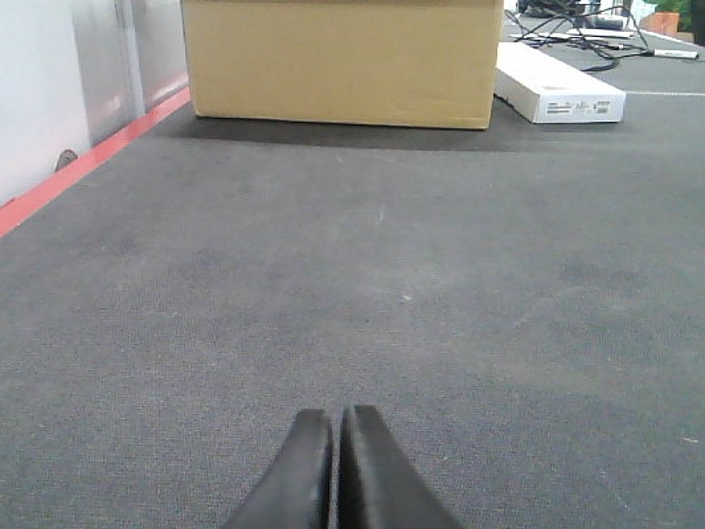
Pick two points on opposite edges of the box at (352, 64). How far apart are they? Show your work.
Physical size: about 45.0 cm
Endpoints: (188, 64), (495, 64)
Apparent size = 495 - 188 = 307 px
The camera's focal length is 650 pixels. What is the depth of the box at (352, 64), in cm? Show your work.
Distance = focal length * physical size / apparent size = 650 * 45.0 / 307 = 95.3 cm
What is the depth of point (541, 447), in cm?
35.6
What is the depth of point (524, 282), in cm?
53.5
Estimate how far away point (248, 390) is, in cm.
40.0
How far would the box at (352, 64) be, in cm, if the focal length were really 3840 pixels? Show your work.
Distance = focal length * physical size / apparent size = 3840 * 45.0 / 307 = 562.9 cm
